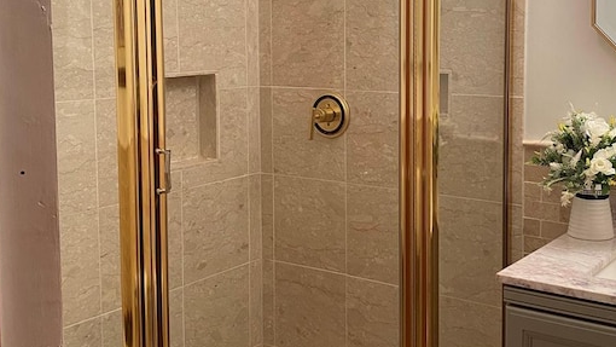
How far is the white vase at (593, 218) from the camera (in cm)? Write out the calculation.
Edge pixels: (567, 230), (614, 229)
Physical size ≈ 11.9 cm
Apparent size = sqrt((614 - 567)^2 + (230 - 229)^2) = 47 px
Focal length ≈ 800 px
Distance from the camera = focal length * physical size / apparent size = 800 * 11.9 / 47 = 202.6 cm
